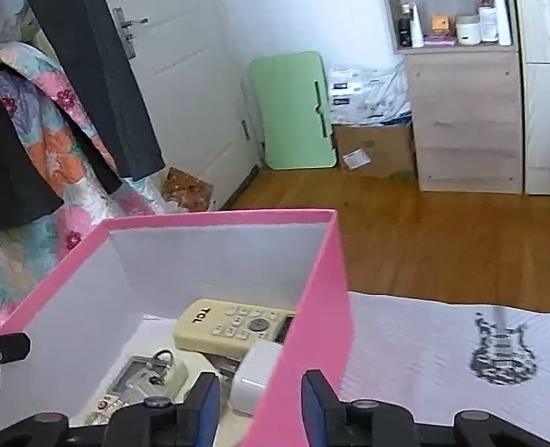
How far does the spot at pixel (231, 105) lie from the point of view of this shot? (in inches) Digits only.
92
Looking at this photo, what's the depth of the spot at pixel (76, 211)? (in inches) Digits only.
42
Estimate how far the spot at pixel (244, 232) lies from the spot at pixel (231, 105) in the physical scene. (in inches) Digits only.
81
distance the spot at pixel (216, 50) and the spot at pixel (76, 211)
(in inches) Digits only.
55
In the actual world, the spot at pixel (153, 306) is how far from the spot at pixel (395, 346)? (in inches) Digits only.
9
